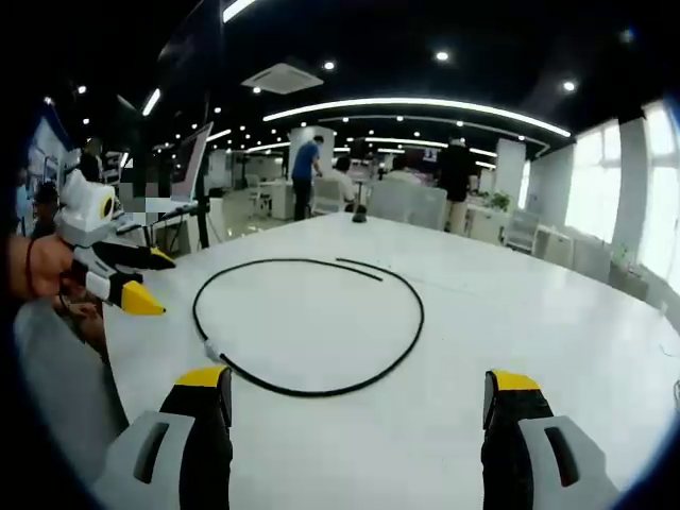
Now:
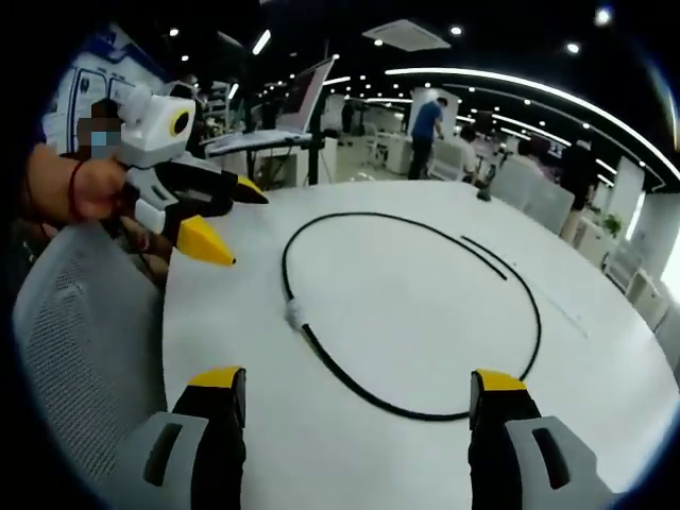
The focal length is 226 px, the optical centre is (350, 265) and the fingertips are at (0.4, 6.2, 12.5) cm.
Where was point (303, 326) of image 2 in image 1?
[220, 356]
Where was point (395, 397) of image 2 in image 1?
[308, 385]
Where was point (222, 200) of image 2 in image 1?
[142, 269]
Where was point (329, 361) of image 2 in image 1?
[247, 375]
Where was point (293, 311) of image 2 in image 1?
[210, 348]
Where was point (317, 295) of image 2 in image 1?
[226, 332]
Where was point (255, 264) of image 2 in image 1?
[172, 319]
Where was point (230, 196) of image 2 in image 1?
[147, 265]
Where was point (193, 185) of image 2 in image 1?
[119, 260]
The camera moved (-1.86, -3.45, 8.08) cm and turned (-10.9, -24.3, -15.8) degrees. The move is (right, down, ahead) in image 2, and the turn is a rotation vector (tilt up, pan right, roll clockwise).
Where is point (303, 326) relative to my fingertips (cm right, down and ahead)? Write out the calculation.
Same point in image 1: (220, 356)
Lens distortion: too large to triangulate
Estimated depth ≈ 22.6 cm
Right of the camera ≈ -4.9 cm
Down from the camera ≈ 6.4 cm
Offset = (right, down, depth) − fingertips = (-4.9, 6.4, 22.6) − (0.4, 6.2, 12.5) = (-5.3, 0.2, 10.1) cm
Between the fingers? no
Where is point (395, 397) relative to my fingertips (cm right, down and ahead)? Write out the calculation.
Same point in image 1: (308, 385)
Lens distortion: too large to triangulate
Estimated depth ≈ 17.8 cm
Right of the camera ≈ 4.1 cm
Down from the camera ≈ 12.1 cm
Offset = (right, down, depth) − fingertips = (4.1, 12.1, 17.8) − (0.4, 6.2, 12.5) = (3.7, 5.9, 5.3) cm
Between the fingers? no
